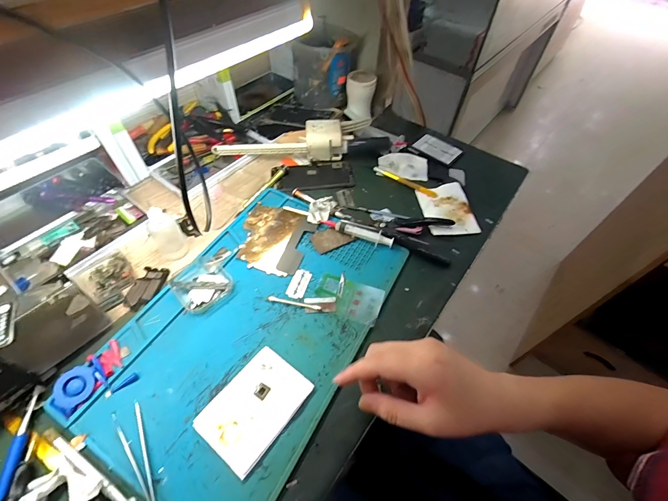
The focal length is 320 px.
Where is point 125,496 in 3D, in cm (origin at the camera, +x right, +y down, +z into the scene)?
(-18.5, 21.7, 28.8)

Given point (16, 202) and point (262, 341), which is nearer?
point (262, 341)

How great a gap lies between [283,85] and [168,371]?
0.63m

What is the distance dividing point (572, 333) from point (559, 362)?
0.17m

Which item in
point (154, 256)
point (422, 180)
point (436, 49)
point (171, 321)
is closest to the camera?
point (171, 321)

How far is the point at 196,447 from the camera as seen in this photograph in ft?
1.02

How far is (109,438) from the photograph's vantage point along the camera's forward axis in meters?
0.31

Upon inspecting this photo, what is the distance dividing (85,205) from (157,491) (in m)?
0.40

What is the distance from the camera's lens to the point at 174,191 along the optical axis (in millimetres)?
520

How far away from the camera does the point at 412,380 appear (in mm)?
267

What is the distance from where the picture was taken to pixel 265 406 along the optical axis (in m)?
0.33

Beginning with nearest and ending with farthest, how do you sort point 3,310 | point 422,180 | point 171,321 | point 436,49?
point 3,310 < point 171,321 < point 422,180 < point 436,49

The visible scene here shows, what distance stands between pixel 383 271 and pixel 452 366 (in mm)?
184

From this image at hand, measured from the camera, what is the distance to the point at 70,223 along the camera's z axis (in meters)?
0.47

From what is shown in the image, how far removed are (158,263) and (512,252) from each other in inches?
56.45

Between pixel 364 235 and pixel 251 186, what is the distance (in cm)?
21.4

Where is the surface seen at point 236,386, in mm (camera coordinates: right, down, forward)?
(-104, 144, 344)

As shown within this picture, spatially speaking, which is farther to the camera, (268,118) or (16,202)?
(268,118)

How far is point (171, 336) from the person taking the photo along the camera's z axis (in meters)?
0.38

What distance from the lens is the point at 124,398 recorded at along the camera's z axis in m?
0.34

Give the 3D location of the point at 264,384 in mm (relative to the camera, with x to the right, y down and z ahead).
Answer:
(-74, 142, 345)

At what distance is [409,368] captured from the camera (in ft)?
0.88

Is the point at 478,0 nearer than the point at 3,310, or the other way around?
the point at 3,310
